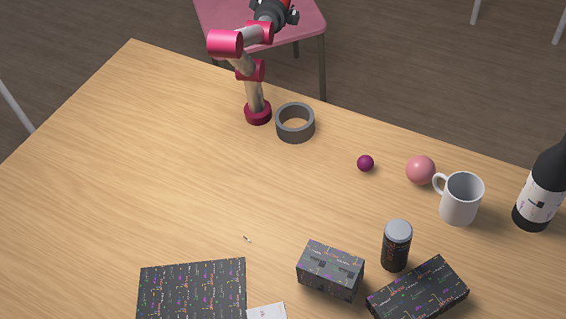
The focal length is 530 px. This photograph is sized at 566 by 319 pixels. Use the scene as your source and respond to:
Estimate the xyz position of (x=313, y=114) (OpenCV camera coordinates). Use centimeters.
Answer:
(7.4, -10.9, 128.2)

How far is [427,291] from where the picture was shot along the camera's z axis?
0.99 metres

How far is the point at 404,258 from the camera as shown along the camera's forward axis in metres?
1.02

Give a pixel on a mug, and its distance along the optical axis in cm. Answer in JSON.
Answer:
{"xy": [463, 190], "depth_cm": 113.0}

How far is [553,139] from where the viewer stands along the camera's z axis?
2087mm

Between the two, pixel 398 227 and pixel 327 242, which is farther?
pixel 327 242

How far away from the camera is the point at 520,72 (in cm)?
232.7

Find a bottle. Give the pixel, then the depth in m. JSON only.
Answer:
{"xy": [550, 180], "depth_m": 0.953}

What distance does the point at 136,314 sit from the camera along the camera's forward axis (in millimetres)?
1048

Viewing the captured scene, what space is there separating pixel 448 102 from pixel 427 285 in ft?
4.64

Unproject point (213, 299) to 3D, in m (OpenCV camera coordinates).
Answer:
(-0.139, 0.279, 1.052)

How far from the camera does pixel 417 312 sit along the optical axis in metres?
0.97

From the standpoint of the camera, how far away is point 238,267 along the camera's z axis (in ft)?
3.58

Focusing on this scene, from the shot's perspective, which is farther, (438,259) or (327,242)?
(327,242)

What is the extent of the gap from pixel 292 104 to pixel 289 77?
1.15 m

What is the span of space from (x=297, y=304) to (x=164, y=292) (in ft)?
0.89

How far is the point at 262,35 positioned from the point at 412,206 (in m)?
0.51

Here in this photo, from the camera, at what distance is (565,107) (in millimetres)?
2184

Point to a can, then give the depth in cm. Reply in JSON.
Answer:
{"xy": [396, 244], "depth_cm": 96.7}
